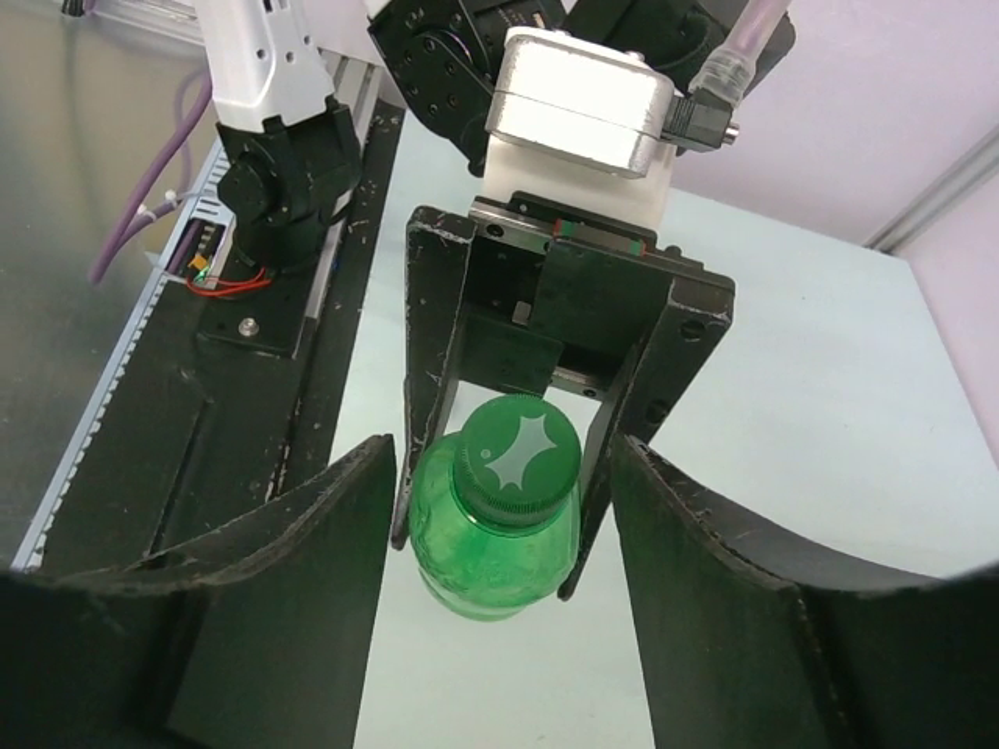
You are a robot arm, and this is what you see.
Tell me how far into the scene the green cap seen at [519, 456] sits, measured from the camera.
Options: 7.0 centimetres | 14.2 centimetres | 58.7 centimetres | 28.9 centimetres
14.2 centimetres

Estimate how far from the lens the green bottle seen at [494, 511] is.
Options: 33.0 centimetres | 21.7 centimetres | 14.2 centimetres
14.2 centimetres

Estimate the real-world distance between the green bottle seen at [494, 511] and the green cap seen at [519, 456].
1.4 centimetres

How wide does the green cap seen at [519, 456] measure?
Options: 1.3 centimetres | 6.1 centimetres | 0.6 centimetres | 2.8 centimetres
2.8 centimetres

